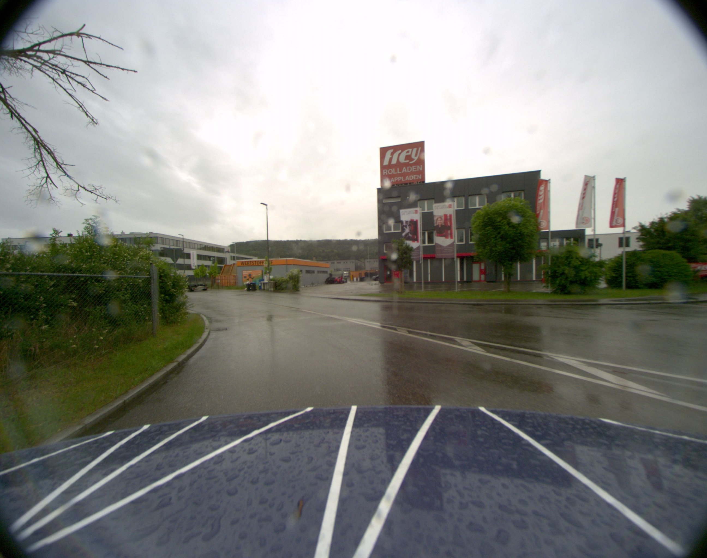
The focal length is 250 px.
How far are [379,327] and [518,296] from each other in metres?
10.8

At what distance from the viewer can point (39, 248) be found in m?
5.68

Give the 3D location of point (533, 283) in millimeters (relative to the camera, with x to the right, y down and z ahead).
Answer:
(18606, 206, 25849)

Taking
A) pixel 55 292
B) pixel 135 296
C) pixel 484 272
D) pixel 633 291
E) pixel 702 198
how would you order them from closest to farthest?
1. pixel 55 292
2. pixel 135 296
3. pixel 633 291
4. pixel 484 272
5. pixel 702 198

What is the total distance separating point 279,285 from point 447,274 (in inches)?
773

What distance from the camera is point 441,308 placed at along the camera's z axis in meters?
11.6

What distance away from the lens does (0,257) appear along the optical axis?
383 cm

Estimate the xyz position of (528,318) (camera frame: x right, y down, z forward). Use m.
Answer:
(6.27, 1.31, 8.98)

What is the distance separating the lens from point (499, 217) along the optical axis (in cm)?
1504

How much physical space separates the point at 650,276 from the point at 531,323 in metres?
15.8

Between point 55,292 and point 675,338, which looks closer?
point 55,292

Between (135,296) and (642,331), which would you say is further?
(135,296)

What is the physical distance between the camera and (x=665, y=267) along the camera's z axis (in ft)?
51.1

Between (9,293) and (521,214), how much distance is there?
19191mm

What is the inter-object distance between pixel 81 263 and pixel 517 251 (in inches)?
733

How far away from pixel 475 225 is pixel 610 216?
25.7 ft

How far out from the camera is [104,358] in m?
5.27

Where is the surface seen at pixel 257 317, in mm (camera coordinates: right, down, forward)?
(-4480, 1646, 11370)

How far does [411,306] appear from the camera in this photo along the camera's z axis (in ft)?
42.5

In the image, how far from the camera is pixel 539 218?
49.5 ft

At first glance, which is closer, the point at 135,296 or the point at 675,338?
the point at 675,338

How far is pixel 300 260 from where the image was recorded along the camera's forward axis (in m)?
42.4

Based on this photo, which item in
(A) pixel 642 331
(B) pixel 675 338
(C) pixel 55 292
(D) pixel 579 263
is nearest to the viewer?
(C) pixel 55 292
